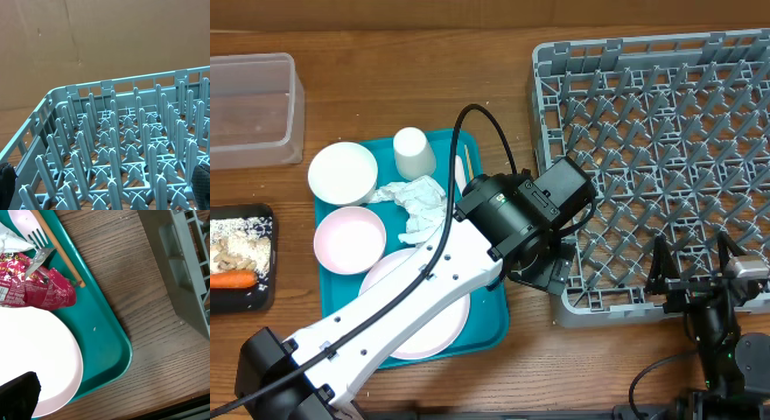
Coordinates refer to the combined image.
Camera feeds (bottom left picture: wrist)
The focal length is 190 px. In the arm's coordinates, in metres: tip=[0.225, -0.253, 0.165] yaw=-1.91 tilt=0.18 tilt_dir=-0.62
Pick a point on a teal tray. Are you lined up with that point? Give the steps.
Teal tray: pixel (109, 329)
Spot straight below the gripper: (123, 305)
Gap right in the picture: about -0.020 m
Gap up in the picture: about -0.035 m
Picture right, in the arm's axes = (cos(yaw), sin(yaw)) = (cos(-1.91), sin(-1.91)) = (-0.333, -0.943)
Picture up, in the arm's axes = (-sin(yaw), cos(yaw)) = (0.943, -0.333)
Move = gap right * picture right + gap up * picture up = -0.020 * (-0.333, -0.943) + (-0.035) * (0.943, -0.333) = (-0.026, 0.031) m
Goal = tip + move = (0.225, -0.253) + (-0.026, 0.031) = (0.199, -0.222) m
Length of the move = sqrt((-0.026)^2 + 0.031^2) = 0.040 m
Lined up (within 0.02 m)? 0.040 >= 0.02, so no
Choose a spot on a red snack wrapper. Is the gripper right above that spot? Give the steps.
Red snack wrapper: pixel (24, 283)
Spot straight below the gripper: (123, 305)
Gap right in the picture: about -0.121 m
Gap up in the picture: about 0.030 m
Picture right, in the arm's axes = (cos(yaw), sin(yaw)) = (cos(-1.91), sin(-1.91)) = (-0.333, -0.943)
Picture up, in the arm's axes = (-sin(yaw), cos(yaw)) = (0.943, -0.333)
Move = gap right * picture right + gap up * picture up = -0.121 * (-0.333, -0.943) + 0.030 * (0.943, -0.333) = (0.069, 0.104) m
Goal = tip + move = (0.225, -0.253) + (0.069, 0.104) = (0.294, -0.149) m
Length of the move = sqrt(0.069^2 + 0.104^2) = 0.125 m
Lined up (within 0.02 m)? 0.125 >= 0.02, so no
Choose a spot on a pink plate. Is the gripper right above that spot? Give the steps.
Pink plate: pixel (7, 355)
Spot straight below the gripper: (123, 305)
Gap right in the picture: about -0.168 m
Gap up in the picture: about -0.075 m
Picture right, in the arm's axes = (cos(yaw), sin(yaw)) = (cos(-1.91), sin(-1.91)) = (-0.333, -0.943)
Picture up, in the arm's axes = (-sin(yaw), cos(yaw)) = (0.943, -0.333)
Move = gap right * picture right + gap up * picture up = -0.168 * (-0.333, -0.943) + (-0.075) * (0.943, -0.333) = (-0.015, 0.183) m
Goal = tip + move = (0.225, -0.253) + (-0.015, 0.183) = (0.210, -0.070) m
Length of the move = sqrt((-0.015)^2 + 0.183^2) = 0.184 m
Lined up (within 0.02 m)? 0.184 >= 0.02, so no
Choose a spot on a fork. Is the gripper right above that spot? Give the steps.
Fork: pixel (30, 227)
Spot straight below the gripper: (123, 305)
Gap right in the picture: about -0.109 m
Gap up in the picture: about 0.095 m
Picture right, in the arm's axes = (cos(yaw), sin(yaw)) = (cos(-1.91), sin(-1.91)) = (-0.333, -0.943)
Picture up, in the arm's axes = (-sin(yaw), cos(yaw)) = (0.943, -0.333)
Move = gap right * picture right + gap up * picture up = -0.109 * (-0.333, -0.943) + 0.095 * (0.943, -0.333) = (0.126, 0.071) m
Goal = tip + move = (0.225, -0.253) + (0.126, 0.071) = (0.351, -0.182) m
Length of the move = sqrt(0.126^2 + 0.071^2) = 0.145 m
Lined up (within 0.02 m)? 0.145 >= 0.02, so no
